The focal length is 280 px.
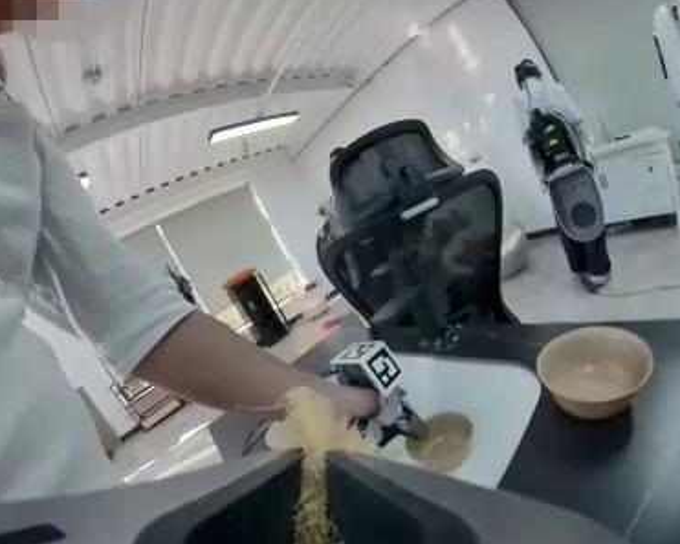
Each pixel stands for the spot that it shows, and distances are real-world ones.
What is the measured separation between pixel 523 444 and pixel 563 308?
1.881 meters

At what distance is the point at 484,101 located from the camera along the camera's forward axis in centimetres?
263.2

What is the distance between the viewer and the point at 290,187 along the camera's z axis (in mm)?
4688

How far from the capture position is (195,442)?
6.931ft

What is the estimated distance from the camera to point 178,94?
2140mm

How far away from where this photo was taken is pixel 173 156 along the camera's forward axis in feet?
10.031

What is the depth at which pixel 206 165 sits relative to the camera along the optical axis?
382.8cm

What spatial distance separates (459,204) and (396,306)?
0.398 meters

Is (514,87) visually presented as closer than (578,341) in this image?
No

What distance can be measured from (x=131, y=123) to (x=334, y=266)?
8.139ft

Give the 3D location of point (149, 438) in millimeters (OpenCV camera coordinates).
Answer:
(-2331, 1980, 2542)

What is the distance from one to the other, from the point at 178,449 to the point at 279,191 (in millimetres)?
3996

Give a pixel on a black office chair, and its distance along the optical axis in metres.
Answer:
(416, 239), 0.690 metres

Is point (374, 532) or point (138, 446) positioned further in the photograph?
point (138, 446)

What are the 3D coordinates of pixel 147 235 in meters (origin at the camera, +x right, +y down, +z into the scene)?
(-2.738, -0.602, 3.481)

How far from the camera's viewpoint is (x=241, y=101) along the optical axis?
8.316 ft

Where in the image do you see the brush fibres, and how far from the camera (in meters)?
[316, 522], 0.081 meters

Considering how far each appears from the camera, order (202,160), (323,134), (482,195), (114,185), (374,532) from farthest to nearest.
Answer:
(323,134), (202,160), (114,185), (482,195), (374,532)

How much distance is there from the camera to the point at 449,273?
2.460 ft
